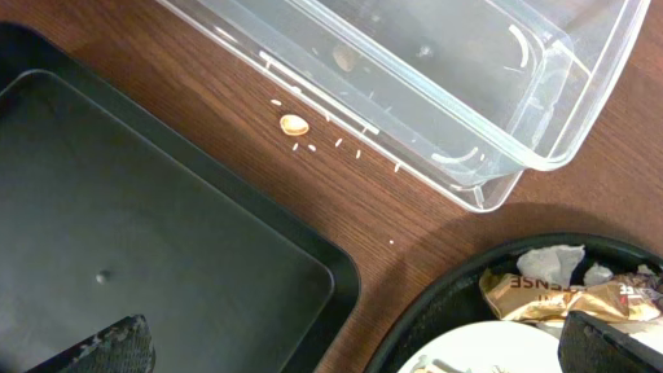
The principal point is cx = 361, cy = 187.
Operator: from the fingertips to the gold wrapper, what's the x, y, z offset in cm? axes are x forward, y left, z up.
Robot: (17.5, -11.0, -3.9)
